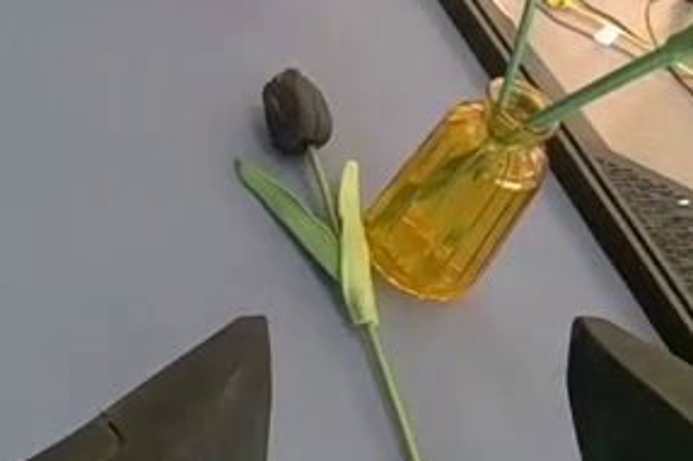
Query: Set the gripper width for the black tulip: how wide is it?
Result: 34 millimetres.
Query: What's the distance from my viewpoint to the black tulip?
Result: 410 millimetres.
Query: Where along the depth axis is the yellow vase, counting from the camera?
Result: 368 millimetres.
